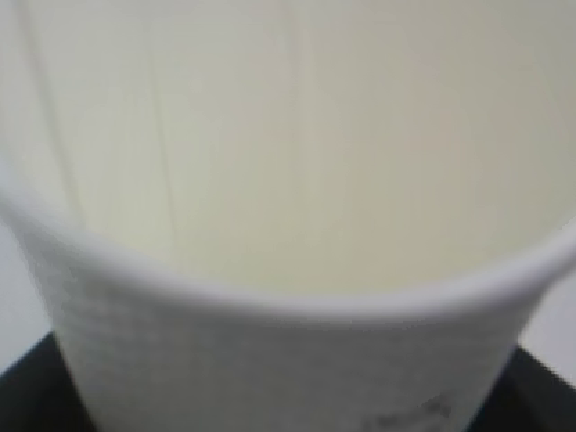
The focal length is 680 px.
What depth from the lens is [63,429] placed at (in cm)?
9.8

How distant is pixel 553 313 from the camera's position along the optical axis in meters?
0.322

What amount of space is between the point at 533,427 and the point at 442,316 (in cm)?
3.9

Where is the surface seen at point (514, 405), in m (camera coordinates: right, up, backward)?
(0.029, -0.024, -0.091)

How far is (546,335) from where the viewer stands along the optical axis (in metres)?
0.312

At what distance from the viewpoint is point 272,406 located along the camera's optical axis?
0.064m

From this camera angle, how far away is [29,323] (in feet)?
1.003

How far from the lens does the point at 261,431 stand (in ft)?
0.223

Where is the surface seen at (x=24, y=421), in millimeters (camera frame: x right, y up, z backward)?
(-33, -26, -86)

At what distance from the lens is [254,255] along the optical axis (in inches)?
5.73

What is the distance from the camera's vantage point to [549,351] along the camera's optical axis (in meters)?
0.306

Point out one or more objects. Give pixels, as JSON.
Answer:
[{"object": "cup", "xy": [291, 388]}]
